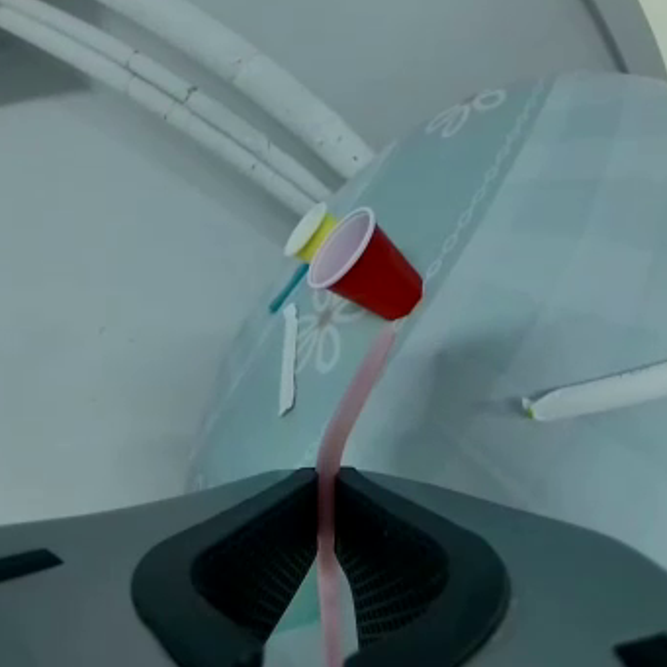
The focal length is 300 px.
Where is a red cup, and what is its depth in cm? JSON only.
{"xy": [356, 263], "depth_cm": 19.4}
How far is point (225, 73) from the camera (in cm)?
43.0
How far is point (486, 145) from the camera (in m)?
0.259
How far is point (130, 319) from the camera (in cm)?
65.9
